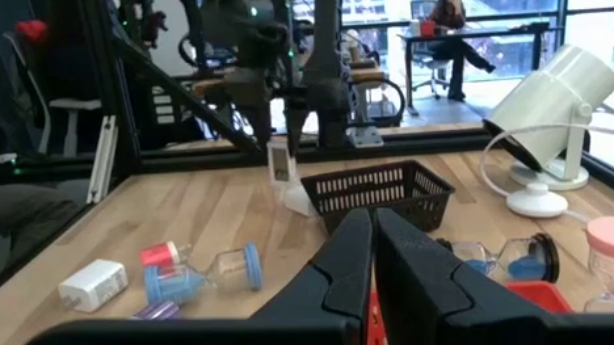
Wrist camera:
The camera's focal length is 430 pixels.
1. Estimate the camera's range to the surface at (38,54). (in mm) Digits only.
2103
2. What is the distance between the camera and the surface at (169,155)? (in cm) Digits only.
80.0
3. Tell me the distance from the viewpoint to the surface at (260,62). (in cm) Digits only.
47.5
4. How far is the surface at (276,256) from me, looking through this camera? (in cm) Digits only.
47.4
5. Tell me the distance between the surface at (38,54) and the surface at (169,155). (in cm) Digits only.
174.3
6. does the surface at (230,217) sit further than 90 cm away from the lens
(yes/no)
No.
